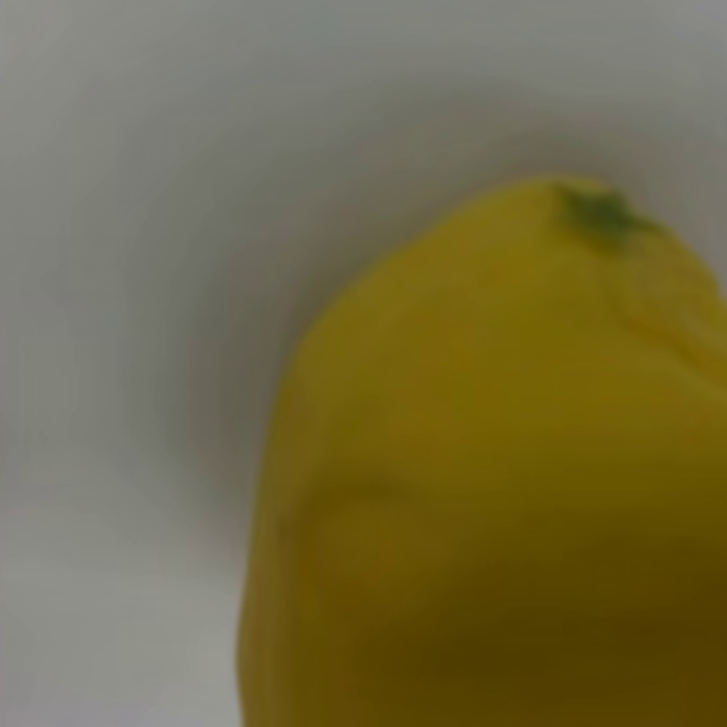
The lemon appears at a camera distance of 8.6 cm.
Getting the TCP in line with the lemon takes 1.3 cm to the right and 2.8 cm up.
